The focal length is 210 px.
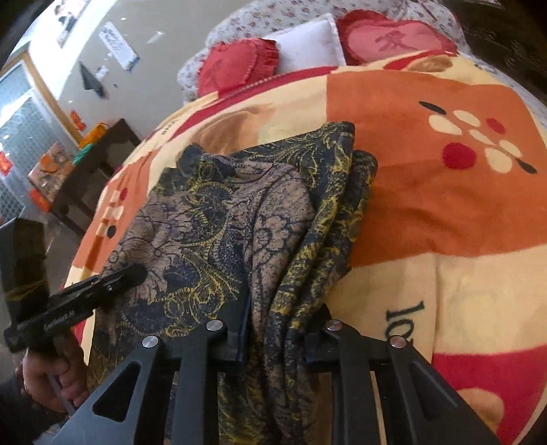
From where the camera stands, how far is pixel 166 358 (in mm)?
60

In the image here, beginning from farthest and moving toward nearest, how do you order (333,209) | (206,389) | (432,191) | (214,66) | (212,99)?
1. (214,66)
2. (212,99)
3. (432,191)
4. (333,209)
5. (206,389)

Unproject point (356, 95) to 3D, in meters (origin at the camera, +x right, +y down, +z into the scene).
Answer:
(0.082, -0.127, 0.173)

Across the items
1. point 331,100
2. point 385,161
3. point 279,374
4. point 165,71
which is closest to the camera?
point 279,374

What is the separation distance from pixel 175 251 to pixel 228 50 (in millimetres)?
740

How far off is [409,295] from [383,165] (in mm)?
98

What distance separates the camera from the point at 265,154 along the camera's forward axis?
0.162 metres

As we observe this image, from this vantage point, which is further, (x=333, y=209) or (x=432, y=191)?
(x=432, y=191)

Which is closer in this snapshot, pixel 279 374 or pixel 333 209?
pixel 279 374

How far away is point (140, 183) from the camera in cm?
32.3

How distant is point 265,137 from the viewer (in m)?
0.186

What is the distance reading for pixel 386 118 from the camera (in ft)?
0.502

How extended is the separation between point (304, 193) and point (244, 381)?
10.0cm

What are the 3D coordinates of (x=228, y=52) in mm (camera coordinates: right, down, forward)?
(-153, -583, 548)

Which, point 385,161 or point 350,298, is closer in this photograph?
point 350,298

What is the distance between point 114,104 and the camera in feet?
4.070

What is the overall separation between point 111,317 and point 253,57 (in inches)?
27.33

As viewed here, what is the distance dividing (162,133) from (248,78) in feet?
1.056

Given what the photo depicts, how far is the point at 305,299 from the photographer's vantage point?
0.086 meters

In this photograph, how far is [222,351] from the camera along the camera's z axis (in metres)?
0.068

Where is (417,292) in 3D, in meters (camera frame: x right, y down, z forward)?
(0.085, 0.040, 0.099)

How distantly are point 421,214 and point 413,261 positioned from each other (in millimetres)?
35

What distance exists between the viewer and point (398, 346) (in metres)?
0.059
